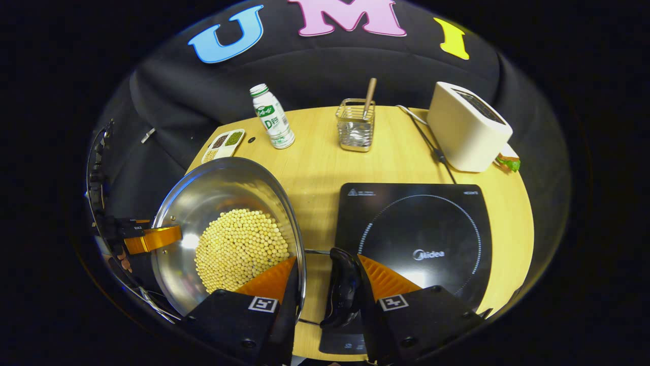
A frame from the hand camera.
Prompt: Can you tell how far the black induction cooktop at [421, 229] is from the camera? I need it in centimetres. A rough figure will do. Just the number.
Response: 20

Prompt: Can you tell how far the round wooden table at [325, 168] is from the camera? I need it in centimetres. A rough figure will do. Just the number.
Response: 37

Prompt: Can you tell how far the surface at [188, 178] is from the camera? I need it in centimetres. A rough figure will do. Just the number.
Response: 18

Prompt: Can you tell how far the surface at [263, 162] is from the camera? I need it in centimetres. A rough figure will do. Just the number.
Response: 41

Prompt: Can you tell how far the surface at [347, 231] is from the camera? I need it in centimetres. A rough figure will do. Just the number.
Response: 23

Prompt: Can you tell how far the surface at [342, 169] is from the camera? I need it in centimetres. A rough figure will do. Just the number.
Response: 36

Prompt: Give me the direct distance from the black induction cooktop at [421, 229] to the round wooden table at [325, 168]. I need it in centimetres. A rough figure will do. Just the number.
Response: 25

